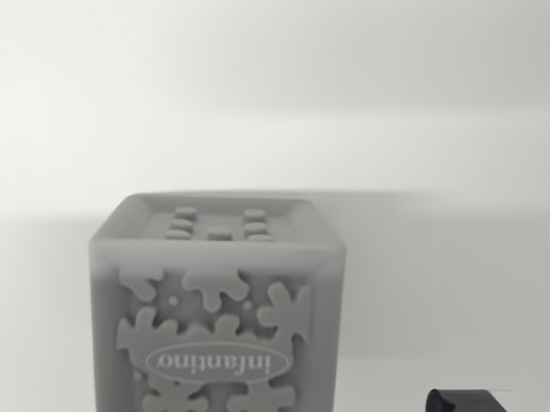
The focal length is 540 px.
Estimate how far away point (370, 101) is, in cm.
15.5
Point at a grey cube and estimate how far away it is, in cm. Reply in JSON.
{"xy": [217, 289], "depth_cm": 11.8}
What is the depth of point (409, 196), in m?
0.163
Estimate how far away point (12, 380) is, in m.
0.182
